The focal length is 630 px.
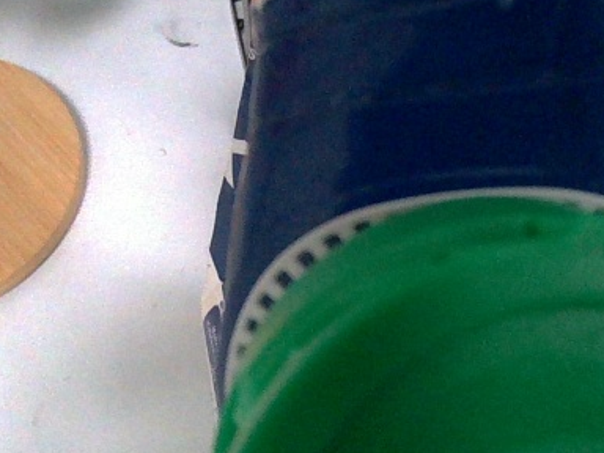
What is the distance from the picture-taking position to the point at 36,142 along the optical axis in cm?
26.8

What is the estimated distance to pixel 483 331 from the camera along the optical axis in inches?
2.34

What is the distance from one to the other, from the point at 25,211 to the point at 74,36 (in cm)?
10.4

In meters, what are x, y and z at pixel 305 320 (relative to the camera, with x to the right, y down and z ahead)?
(0.000, 0.009, 0.063)

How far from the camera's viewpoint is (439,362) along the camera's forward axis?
0.060 metres

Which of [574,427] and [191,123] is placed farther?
[191,123]

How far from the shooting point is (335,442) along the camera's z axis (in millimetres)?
62

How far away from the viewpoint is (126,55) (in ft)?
1.008

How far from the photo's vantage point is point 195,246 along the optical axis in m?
0.261

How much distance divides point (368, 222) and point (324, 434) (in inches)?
0.85

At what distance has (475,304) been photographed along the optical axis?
60 mm

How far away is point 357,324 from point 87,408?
196 mm

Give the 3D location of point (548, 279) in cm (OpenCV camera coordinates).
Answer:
(2.4, 0.5, 5.9)

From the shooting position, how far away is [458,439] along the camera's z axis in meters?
0.060

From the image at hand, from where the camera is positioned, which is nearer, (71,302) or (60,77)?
(71,302)

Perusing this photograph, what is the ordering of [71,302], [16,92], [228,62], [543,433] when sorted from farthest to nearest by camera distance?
1. [228,62]
2. [16,92]
3. [71,302]
4. [543,433]

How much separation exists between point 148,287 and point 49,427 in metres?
0.061

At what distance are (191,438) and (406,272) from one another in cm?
18.5

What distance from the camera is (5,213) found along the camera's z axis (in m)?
0.251

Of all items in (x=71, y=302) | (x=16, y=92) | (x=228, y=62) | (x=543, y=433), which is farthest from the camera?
(x=228, y=62)

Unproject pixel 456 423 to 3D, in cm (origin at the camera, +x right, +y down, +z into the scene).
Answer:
(1.5, 1.9, 6.0)

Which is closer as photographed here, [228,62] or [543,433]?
[543,433]

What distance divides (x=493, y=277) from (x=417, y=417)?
1.6 cm
